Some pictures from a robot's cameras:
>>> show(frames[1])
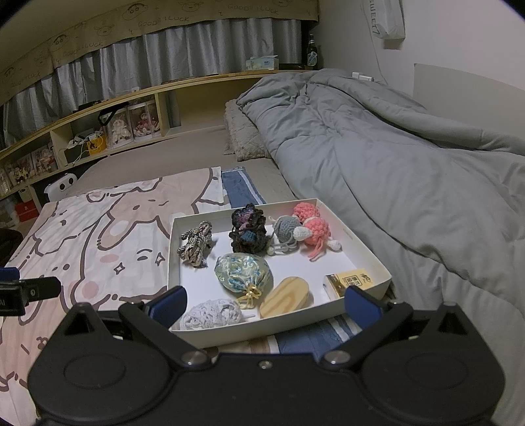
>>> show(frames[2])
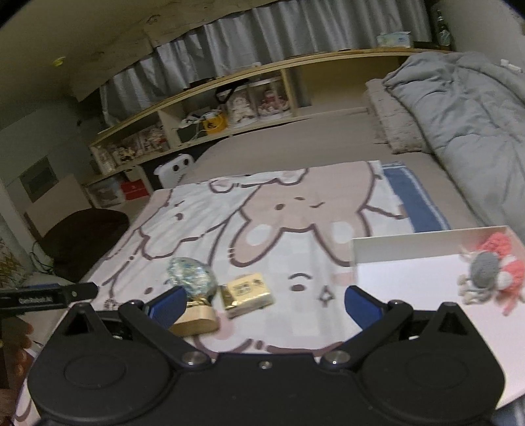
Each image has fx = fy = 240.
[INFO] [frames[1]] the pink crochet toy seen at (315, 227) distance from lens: 43.8 cm
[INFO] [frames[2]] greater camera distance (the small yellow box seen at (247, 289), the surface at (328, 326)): the small yellow box seen at (247, 289)
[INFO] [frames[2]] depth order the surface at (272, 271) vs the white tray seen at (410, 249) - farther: the surface at (272, 271)
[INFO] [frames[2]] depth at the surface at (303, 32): 101.7 cm
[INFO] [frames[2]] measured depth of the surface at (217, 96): 110.1 cm
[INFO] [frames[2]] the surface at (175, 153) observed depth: 128.9 cm
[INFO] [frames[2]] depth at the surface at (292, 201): 56.0 cm
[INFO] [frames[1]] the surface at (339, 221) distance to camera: 45.8 cm
